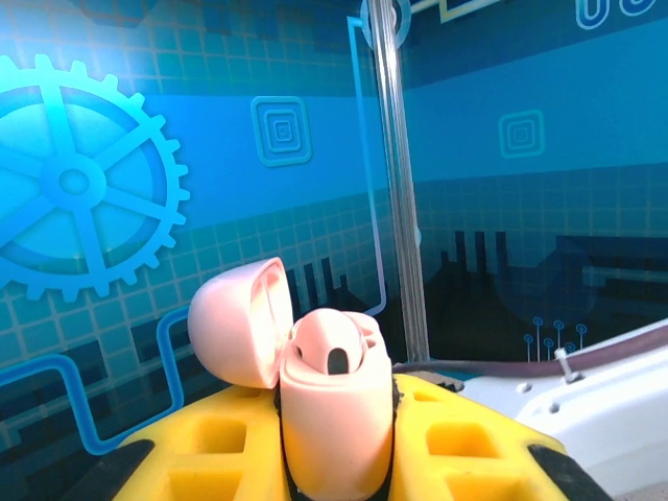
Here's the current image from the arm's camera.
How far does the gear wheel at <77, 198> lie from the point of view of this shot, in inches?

19.5 inches

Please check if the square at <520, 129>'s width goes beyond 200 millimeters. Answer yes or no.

no

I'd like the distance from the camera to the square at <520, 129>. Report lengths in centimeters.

69.9 centimeters

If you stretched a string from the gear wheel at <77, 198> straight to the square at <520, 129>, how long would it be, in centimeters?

68.5 centimeters

